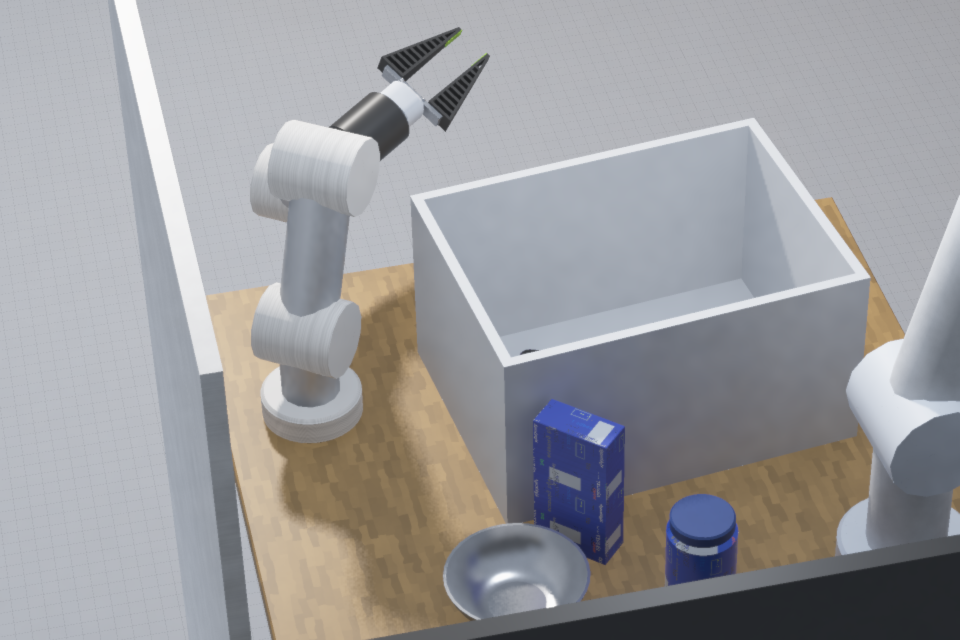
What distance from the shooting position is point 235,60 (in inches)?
203.45

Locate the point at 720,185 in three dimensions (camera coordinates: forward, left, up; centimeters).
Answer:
(314.9, -26.8, 15.0)

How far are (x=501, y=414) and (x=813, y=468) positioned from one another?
369 millimetres

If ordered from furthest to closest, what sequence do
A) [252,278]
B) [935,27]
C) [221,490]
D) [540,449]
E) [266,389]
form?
[935,27] > [252,278] > [266,389] > [540,449] > [221,490]

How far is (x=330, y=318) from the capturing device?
297.0 centimetres

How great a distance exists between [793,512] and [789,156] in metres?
2.023

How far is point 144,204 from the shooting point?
2.898m

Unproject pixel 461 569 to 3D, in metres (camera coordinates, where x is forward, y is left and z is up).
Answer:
(2.862, 0.019, -0.253)

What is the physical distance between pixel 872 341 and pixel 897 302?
57.23 inches

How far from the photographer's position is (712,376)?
2.911 metres

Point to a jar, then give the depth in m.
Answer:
[700,540], 2.761 m

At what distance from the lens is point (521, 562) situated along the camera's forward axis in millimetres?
2888

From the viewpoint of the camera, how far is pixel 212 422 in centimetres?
242.4

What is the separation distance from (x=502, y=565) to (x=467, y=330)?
9.64 inches

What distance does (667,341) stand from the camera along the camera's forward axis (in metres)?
2.859

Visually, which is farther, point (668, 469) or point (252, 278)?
point (252, 278)

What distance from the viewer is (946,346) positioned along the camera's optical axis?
266.8 cm

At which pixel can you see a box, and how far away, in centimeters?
(580, 478), 284.0 centimeters

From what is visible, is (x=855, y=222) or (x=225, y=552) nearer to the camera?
(x=225, y=552)
